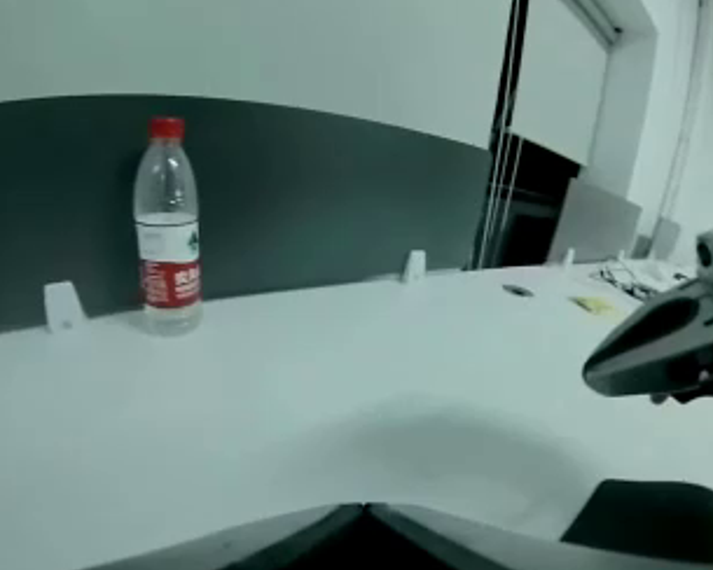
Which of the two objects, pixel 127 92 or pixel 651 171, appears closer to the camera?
pixel 127 92

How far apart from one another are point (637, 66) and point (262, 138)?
5.726ft

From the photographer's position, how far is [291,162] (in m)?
0.448

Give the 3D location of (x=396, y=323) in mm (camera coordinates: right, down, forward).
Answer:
(55, 53, 475)

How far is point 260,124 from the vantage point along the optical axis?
0.406 meters

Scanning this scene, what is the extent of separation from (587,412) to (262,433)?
33.8cm

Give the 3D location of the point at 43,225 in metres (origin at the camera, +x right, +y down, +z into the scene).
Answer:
(-0.337, -0.073, 0.307)

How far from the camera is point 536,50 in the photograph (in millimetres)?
989

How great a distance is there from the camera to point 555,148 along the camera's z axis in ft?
4.051

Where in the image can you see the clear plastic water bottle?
(164,225)

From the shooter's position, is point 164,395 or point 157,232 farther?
point 157,232

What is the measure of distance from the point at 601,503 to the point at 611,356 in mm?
120

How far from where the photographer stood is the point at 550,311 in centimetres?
59.9

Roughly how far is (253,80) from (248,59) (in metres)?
0.036

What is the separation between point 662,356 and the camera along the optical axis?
169 millimetres

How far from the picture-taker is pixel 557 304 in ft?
2.104

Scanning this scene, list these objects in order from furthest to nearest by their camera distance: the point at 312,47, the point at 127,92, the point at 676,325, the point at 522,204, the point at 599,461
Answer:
the point at 522,204
the point at 312,47
the point at 127,92
the point at 599,461
the point at 676,325

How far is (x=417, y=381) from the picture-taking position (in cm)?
35.2
